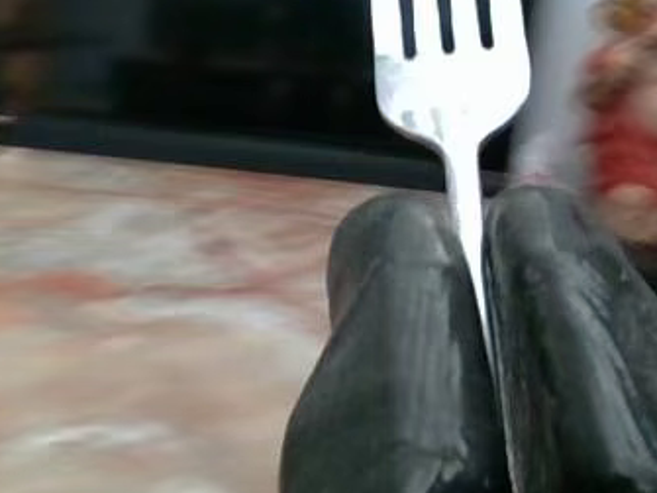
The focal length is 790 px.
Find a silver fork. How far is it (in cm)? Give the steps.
Position in the image: (444, 99)
Edges: (376, 92), (529, 83)
Size in the image = sqrt((529 - 376)^2 + (92 - 83)^2) = 153 px
Physical size ≈ 2.3 cm
Depth = focal length * physical size / size in the image = 790 * 2.3 / 153 = 11.9 cm
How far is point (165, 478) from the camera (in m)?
0.347
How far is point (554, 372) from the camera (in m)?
0.063
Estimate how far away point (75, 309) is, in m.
0.503
